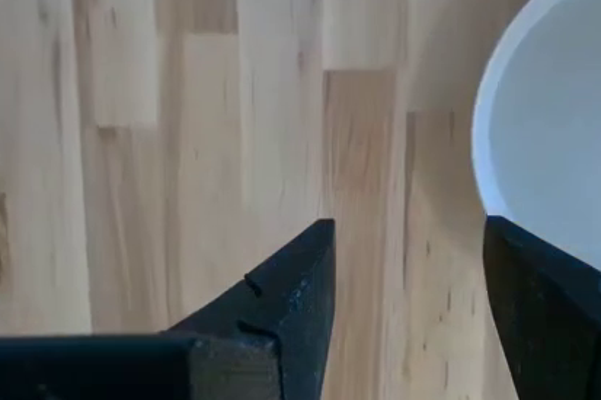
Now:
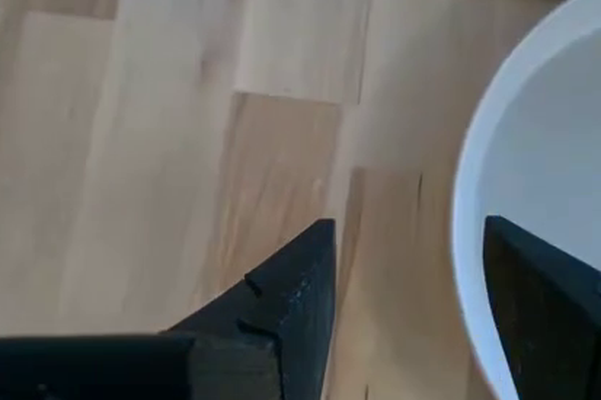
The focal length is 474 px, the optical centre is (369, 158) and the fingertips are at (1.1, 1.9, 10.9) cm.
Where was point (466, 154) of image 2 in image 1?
[479, 103]
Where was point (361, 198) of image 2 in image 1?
[414, 132]
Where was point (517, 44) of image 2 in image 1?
[517, 13]
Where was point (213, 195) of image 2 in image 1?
[320, 142]
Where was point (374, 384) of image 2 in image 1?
[433, 241]
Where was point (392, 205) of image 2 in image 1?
[435, 134]
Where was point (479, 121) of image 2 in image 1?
[489, 74]
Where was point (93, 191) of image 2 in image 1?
[248, 150]
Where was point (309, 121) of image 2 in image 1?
[374, 84]
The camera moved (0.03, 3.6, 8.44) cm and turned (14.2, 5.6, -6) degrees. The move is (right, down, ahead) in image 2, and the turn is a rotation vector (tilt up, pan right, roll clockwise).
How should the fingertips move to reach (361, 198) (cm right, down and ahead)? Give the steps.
Same point in image 1: (414, 132)
Lens distortion: small
Without the rotation = (414, 132) rotated by (-14.2, -5.6, 6) degrees = (364, 253)
Parallax in y = 253 − 198 = 55 px
Pixels from centre = 253 − 158 = 95 px
Depth = (focal length × move down − pixels from centre × move ahead) / parallax = (474 × 3.6 − 95 × 8.44) / 55 = (1706.4 − 801.8) / 55 = 904.6 / 55 = 16.4 cm
Right of the camera = (x − centre x) × depth / focal length = (361 − 369) × 16.4 / 474 = -0.3 cm
Down from the camera = (y − centre y) × depth / focal length = (198 − 158) × 16.4 / 474 = 1.4 cm
Offset = (right, down, depth) − fingertips = (-0.3, 1.4, 16.4) − (1.1, 1.9, 10.9) = (-1.4, -0.5, 5.5) cm
Would closing now pinch that exact spot? no
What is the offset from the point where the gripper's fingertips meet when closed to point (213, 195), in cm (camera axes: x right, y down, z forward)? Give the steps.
Same point in image 1: (320, 142)
Lens distortion: small
Without the rotation = (320, 142) rotated by (-14.2, -5.6, 6) degrees = (267, 254)
Parallax in y = 254 − 195 = 59 px
Pixels from centre = 254 − 158 = 96 px
Depth = (focal length × move down − pixels from centre × move ahead) / parallax = (474 × 3.6 − 96 × 8.44) / 59 = (1706.4 − 810.24) / 59 = 896.16 / 59 = 15.2 cm
Right of the camera = (x − centre x) × depth / focal length = (213 − 369) × 15.2 / 474 = -5.0 cm
Down from the camera = (y − centre y) × depth / focal length = (195 − 158) × 15.2 / 474 = 1.2 cm
Offset = (right, down, depth) − fingertips = (-5.0, 1.2, 15.2) − (1.1, 1.9, 10.9) = (-6.1, -0.7, 4.3) cm
Would closing now pinch that exact spot? no
